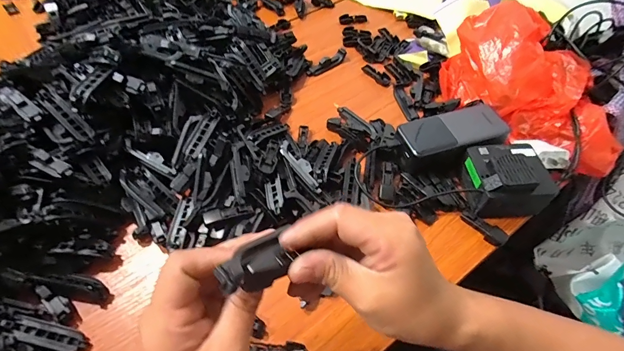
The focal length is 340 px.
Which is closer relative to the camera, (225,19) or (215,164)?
(215,164)

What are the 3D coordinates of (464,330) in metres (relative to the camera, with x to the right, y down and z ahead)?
(0.091, 0.093, 0.204)

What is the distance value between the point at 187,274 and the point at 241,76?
0.333 m

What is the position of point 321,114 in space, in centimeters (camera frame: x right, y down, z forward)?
(1.4, -8.7, 48.6)

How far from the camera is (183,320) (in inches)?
6.89

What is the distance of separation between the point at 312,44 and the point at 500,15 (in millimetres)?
282

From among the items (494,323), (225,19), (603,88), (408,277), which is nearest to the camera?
(408,277)

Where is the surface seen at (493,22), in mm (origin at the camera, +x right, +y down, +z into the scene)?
(237, -200, 446)

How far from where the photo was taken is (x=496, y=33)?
17.22 inches

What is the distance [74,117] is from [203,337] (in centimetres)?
30.5

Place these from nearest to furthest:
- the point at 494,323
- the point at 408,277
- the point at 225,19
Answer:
the point at 408,277, the point at 494,323, the point at 225,19

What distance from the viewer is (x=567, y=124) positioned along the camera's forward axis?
417 mm

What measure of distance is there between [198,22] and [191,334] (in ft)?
1.406

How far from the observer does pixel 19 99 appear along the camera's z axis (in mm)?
354

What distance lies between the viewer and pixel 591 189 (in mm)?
481

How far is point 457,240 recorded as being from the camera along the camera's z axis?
1.236ft

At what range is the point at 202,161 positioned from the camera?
1.234 feet

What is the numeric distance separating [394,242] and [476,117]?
0.297 meters

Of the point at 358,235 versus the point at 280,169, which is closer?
the point at 358,235

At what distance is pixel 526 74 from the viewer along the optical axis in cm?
43.2

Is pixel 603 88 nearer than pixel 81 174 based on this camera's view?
No

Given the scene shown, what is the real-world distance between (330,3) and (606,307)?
657mm

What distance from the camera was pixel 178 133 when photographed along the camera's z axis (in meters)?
0.393
